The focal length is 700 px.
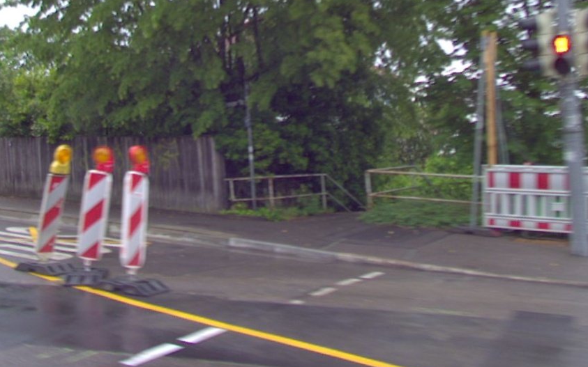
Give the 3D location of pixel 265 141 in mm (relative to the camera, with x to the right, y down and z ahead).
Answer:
(-614, -846, 14418)

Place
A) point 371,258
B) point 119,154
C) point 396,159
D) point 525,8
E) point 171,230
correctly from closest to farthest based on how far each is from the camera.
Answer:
point 371,258, point 171,230, point 525,8, point 119,154, point 396,159

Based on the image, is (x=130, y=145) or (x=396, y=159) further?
(x=396, y=159)

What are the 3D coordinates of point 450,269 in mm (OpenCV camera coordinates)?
(1985, 1076, 9341)

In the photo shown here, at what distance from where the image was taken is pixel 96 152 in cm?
1676

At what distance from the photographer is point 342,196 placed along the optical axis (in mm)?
16915

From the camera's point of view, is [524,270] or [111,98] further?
[111,98]

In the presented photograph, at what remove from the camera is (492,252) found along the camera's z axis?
10.6 metres

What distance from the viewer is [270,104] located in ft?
45.9

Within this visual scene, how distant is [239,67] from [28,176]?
23.2 ft

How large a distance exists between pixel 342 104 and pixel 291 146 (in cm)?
183

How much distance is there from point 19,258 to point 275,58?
6.87 m

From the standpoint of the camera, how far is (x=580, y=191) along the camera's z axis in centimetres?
972

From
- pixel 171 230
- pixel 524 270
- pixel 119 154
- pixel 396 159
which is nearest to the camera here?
pixel 524 270

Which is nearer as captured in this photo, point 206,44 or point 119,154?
point 206,44

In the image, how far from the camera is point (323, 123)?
16.3 m

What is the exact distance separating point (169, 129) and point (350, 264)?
20.8ft

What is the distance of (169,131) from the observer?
14705mm

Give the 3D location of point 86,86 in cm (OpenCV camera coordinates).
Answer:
(-464, -212, 1511)

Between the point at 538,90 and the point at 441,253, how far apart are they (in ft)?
16.2

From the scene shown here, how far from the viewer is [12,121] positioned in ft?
57.8

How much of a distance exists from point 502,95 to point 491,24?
1.47m

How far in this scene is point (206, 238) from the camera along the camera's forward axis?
11.6 meters
